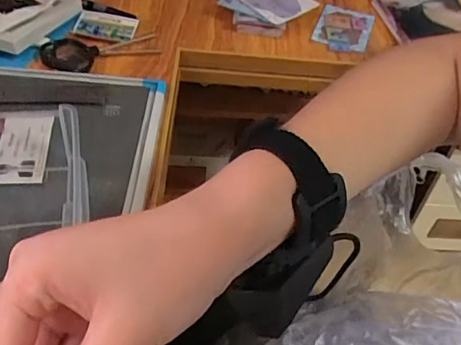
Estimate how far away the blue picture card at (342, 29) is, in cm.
66.1
